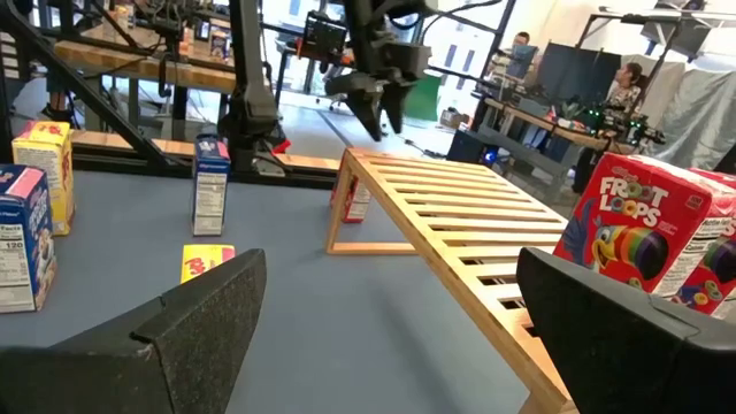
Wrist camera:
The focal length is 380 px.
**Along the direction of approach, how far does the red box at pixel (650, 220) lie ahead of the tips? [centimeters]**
roughly 13.1 centimeters

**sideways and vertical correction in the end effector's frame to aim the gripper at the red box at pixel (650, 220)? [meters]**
0.178 meters to the right; 0.041 meters down

